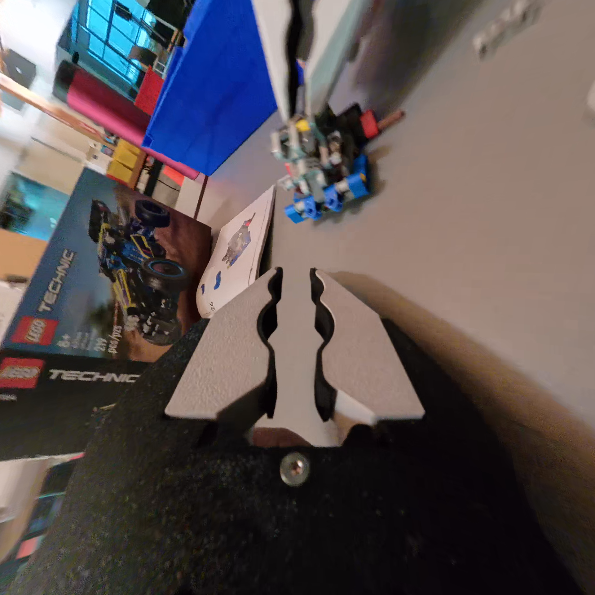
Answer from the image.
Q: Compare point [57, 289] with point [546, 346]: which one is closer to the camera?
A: Point [546, 346]
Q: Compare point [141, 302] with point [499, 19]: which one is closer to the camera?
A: Point [499, 19]
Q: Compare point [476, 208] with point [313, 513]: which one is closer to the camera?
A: Point [313, 513]
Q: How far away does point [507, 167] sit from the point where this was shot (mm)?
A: About 108 mm
